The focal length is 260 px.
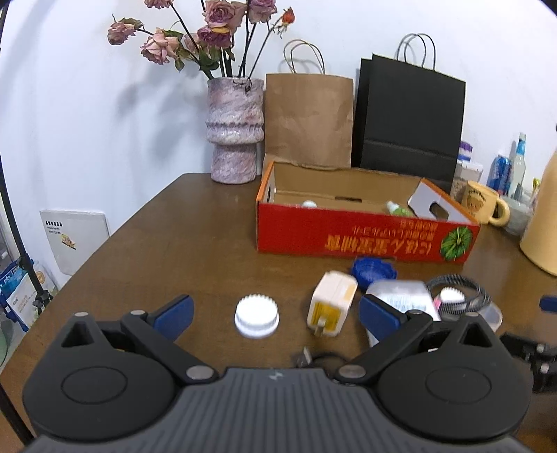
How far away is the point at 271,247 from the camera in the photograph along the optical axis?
334 millimetres

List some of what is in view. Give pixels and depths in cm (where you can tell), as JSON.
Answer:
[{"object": "brown table", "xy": [195, 244], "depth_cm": 34.8}, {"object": "white ribbed cap", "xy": [257, 315], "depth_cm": 22.0}, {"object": "white bottle", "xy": [309, 204]}, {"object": "white charger plug", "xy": [332, 301], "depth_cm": 20.7}, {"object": "brown paper bag", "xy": [308, 120], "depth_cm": 54.7}, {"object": "green spray bottle", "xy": [397, 209]}]

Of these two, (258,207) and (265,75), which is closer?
(258,207)

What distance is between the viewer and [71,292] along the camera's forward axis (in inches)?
9.25

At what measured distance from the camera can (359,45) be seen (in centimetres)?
49.9

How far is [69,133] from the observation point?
626 mm

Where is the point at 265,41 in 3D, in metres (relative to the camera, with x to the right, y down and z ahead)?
(-0.028, -0.454, 0.497)

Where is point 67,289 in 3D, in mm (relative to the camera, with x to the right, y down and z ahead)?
(-259, 70, 237)

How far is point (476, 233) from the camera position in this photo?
302 millimetres

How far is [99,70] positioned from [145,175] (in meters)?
0.39

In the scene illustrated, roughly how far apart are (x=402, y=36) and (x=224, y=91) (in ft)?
1.59

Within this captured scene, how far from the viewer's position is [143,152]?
66.2 cm

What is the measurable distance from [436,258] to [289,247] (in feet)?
0.71

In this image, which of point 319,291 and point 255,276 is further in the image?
point 255,276

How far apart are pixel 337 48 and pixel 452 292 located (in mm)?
588

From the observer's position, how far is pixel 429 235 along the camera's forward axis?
1.011 feet

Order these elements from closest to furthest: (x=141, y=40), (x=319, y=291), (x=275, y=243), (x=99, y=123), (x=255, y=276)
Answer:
1. (x=319, y=291)
2. (x=255, y=276)
3. (x=275, y=243)
4. (x=141, y=40)
5. (x=99, y=123)

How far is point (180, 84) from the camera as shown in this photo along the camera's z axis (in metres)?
0.57
